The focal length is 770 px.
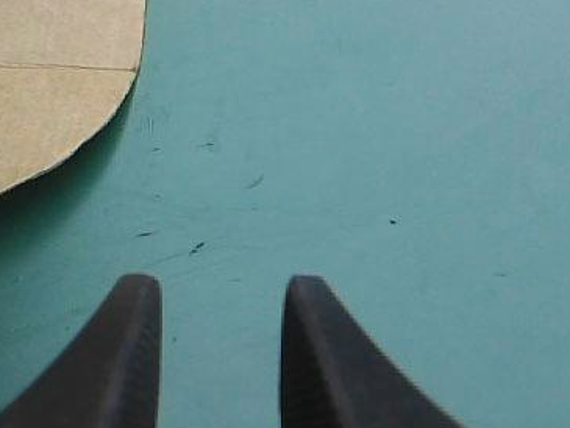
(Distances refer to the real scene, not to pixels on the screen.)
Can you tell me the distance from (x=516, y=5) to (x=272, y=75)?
4.27 inches

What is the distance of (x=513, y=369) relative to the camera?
0.249 m

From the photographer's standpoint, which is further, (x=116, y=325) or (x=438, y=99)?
(x=438, y=99)

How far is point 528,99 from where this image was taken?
301mm

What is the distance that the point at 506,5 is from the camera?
1.056 ft

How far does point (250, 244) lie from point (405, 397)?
0.174 metres

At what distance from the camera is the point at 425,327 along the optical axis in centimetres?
24.9

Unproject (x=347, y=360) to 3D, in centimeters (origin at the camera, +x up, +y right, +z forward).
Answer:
(-1.7, 0.7, 9.6)

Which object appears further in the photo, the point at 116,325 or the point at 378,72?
the point at 378,72

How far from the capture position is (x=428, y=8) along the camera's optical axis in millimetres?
318

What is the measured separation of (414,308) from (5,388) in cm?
12.7

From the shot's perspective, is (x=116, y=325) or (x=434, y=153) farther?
(x=434, y=153)

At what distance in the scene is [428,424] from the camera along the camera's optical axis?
84 millimetres

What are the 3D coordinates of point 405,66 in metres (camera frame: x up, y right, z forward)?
(0.057, 0.047, 0.301)

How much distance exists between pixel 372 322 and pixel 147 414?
5.80 inches

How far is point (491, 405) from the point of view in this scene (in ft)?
0.781

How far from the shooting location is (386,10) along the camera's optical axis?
1.035ft

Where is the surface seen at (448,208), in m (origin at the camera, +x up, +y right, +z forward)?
(0.002, 0.056, 0.275)

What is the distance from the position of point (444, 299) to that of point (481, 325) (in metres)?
0.013

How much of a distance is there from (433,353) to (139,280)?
14.8 centimetres

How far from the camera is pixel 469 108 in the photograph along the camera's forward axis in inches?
11.63
